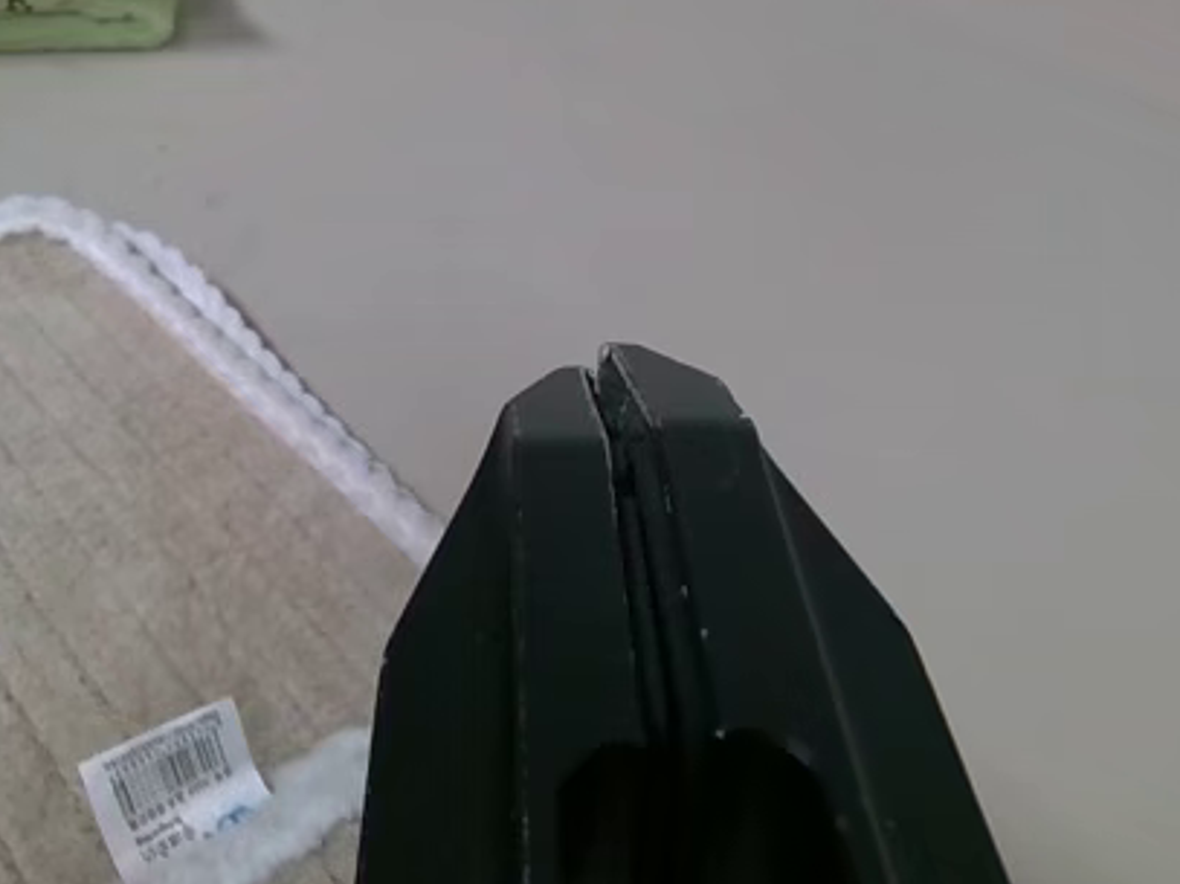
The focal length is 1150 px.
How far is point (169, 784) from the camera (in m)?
0.18
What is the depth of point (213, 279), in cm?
30.6
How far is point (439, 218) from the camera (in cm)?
33.8
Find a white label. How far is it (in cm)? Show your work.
Pixel: (175, 778)
Opposite edges: (96, 827), (252, 755)
Size in pixels = sqrt((252 - 96)**2 + (827 - 755)**2) = 172 px
Real size ~ 2.6 cm
Depth = focal length * real size / size in pixels = 1150 * 2.6 / 172 = 17.4 cm
